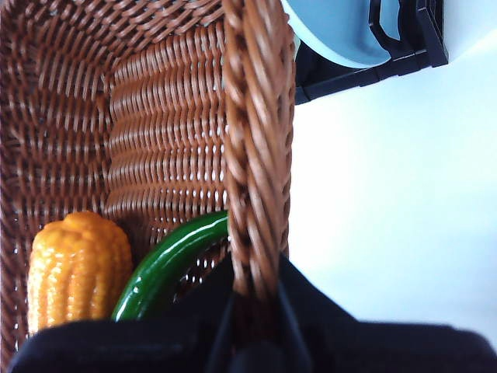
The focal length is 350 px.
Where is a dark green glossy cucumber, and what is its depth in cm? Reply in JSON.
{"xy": [167, 264], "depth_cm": 14.9}
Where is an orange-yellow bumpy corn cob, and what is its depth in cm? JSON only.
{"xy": [78, 268], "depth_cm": 17.5}
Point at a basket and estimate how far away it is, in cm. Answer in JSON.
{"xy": [256, 132], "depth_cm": 9.6}
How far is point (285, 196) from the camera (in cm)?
10.7
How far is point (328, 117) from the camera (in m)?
0.463
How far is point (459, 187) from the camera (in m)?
0.321
